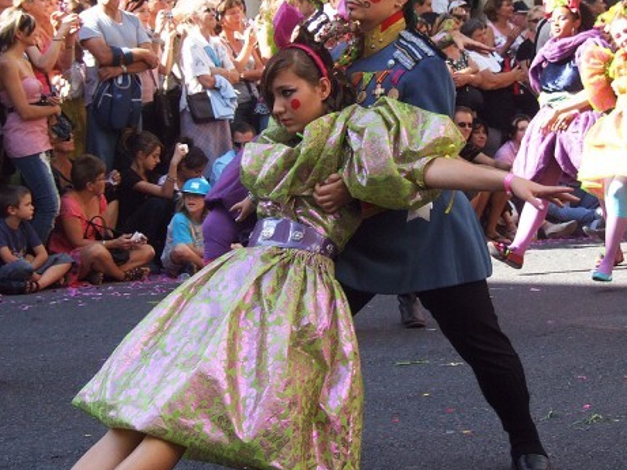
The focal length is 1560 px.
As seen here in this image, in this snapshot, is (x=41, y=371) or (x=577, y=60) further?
(x=577, y=60)

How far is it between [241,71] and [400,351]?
5392 mm

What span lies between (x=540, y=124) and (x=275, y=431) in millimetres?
7004

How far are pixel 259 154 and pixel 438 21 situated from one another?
9.72 m

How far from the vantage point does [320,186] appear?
472 centimetres

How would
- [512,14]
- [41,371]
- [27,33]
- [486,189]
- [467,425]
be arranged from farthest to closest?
[512,14]
[27,33]
[41,371]
[467,425]
[486,189]

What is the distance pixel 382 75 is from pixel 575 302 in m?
4.96

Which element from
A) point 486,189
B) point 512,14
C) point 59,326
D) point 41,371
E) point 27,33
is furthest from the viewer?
point 512,14

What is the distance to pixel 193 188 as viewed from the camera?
36.9 feet

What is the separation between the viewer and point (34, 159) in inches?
416

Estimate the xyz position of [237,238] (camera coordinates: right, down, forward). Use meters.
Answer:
(-0.28, 0.01, 5.75)

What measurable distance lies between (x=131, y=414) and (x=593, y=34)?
708cm

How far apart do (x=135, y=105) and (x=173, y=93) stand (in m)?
0.87

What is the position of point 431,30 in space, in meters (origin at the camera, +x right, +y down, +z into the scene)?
(1.05, -1.81, 13.87)

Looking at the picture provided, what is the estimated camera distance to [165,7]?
12.9m

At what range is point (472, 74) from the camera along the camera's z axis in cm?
1407

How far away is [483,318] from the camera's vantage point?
504cm

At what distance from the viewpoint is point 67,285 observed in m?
10.6

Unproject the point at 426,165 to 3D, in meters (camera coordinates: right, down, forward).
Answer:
(0.33, -0.21, 4.61)

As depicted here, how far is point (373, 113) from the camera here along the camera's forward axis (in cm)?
469

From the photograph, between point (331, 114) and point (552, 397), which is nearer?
point (331, 114)

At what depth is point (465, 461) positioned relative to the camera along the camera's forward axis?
549 centimetres

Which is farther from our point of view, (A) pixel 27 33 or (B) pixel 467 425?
(A) pixel 27 33
